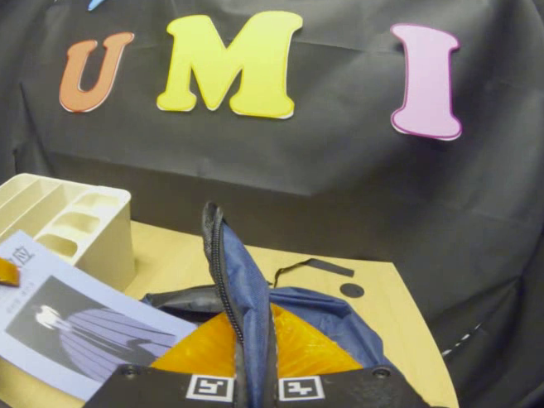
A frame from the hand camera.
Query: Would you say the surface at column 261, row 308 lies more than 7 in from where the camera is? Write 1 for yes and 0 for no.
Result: 0
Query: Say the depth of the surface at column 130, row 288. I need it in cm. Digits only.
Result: 45.4
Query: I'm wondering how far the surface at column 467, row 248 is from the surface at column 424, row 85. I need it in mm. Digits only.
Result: 456
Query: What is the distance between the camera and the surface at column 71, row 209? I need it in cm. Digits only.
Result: 37.3
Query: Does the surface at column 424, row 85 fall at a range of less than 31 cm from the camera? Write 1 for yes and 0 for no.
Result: 0
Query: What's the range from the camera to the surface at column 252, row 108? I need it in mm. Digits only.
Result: 580
